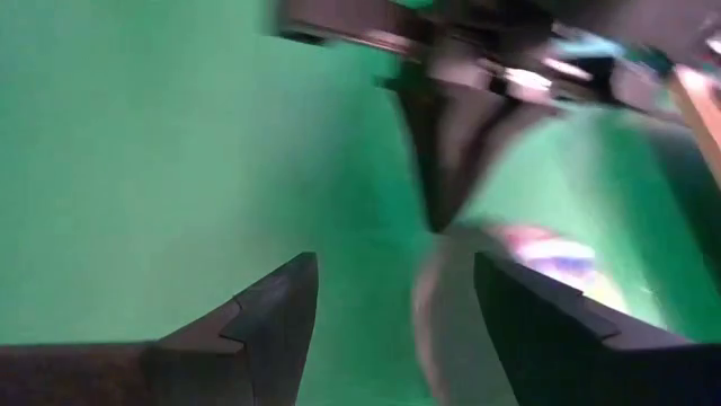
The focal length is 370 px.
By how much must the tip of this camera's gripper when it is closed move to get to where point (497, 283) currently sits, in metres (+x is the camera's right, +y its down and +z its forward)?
(0.022, 0.001, -0.018)

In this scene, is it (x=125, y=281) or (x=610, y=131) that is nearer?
(x=125, y=281)

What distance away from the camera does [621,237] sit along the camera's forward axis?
0.835 ft

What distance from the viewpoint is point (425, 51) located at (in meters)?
0.140

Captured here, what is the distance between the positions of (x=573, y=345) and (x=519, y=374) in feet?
0.075

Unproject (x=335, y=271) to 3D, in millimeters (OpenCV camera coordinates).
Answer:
(-15, 33, 181)

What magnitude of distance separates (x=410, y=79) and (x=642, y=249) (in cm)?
22.3

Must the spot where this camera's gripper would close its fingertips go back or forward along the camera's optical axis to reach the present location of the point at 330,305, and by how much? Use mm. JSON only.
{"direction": "forward", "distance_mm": 63}

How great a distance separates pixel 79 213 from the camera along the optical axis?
0.516ft

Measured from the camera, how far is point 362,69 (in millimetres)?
253

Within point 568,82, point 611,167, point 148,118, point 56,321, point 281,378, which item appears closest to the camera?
point 281,378

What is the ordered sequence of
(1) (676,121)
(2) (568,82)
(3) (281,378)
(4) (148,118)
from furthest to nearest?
1. (1) (676,121)
2. (4) (148,118)
3. (2) (568,82)
4. (3) (281,378)

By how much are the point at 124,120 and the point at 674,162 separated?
16.38 inches

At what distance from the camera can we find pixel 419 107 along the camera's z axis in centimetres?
16.8

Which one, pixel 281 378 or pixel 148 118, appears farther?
pixel 148 118

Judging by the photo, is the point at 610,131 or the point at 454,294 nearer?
the point at 454,294

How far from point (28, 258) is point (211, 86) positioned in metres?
0.119

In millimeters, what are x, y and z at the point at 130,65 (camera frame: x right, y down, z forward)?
(-130, -75, 198)

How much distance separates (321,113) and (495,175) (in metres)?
0.121

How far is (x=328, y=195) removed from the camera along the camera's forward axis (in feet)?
0.653

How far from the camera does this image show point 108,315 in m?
0.144

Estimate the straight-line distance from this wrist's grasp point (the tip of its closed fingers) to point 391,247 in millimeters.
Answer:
87

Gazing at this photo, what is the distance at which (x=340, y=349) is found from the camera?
16.5 cm

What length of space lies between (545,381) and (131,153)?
192 millimetres

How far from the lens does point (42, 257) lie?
0.146 metres

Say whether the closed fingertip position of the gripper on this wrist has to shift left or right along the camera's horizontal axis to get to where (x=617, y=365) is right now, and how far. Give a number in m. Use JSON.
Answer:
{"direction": "right", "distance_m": 0.027}

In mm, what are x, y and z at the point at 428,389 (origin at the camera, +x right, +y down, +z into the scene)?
(29, 86, 169)
